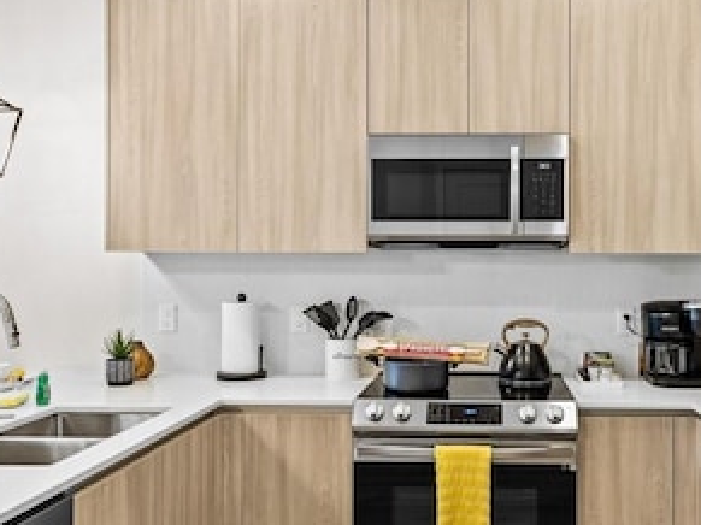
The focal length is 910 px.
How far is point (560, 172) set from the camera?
317cm

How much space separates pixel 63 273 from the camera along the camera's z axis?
3.86m

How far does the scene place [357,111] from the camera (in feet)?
10.8

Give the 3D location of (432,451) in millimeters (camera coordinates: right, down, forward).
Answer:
(270, 609, 2917)

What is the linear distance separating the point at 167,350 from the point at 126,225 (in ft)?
2.00

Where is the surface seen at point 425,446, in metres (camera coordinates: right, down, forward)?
(0.25, 0.59, 2.92)

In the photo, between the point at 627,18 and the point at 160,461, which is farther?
the point at 627,18

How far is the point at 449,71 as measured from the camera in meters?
3.24

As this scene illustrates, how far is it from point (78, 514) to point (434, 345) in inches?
55.6

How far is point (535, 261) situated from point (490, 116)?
0.66 meters

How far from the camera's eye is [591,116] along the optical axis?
3169 millimetres

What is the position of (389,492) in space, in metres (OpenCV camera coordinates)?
(0.13, 0.74, 2.94)

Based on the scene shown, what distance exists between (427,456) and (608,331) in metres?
1.02

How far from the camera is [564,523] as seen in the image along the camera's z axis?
286 centimetres

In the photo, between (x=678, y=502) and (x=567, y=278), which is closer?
(x=678, y=502)

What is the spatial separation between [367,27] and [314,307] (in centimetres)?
110

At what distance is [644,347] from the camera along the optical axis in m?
3.33

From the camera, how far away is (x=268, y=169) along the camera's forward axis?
3368 millimetres

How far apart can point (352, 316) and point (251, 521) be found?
2.92 ft

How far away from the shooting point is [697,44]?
310 centimetres
